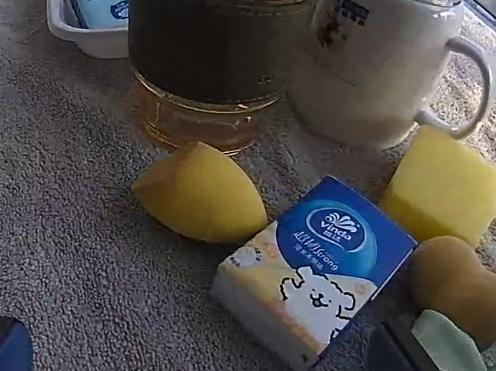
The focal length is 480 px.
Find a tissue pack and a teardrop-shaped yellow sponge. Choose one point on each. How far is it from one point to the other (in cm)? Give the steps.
Tissue pack: at (305, 276), depth: about 17.3 cm
Teardrop-shaped yellow sponge: at (198, 193), depth: about 18.8 cm
Offset in the image plane: about 5.1 cm
Depth offset = 18.8 - 17.3 = 1.5 cm
Total distance = sqrt(offset in the image plane^2 + depth offset^2) = sqrt(5.1^2 + 1.5^2) = 5.3 cm
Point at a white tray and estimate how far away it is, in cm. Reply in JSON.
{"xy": [108, 44], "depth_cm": 27.8}
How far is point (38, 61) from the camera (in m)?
0.28
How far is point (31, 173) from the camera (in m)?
0.23
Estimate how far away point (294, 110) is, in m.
0.28
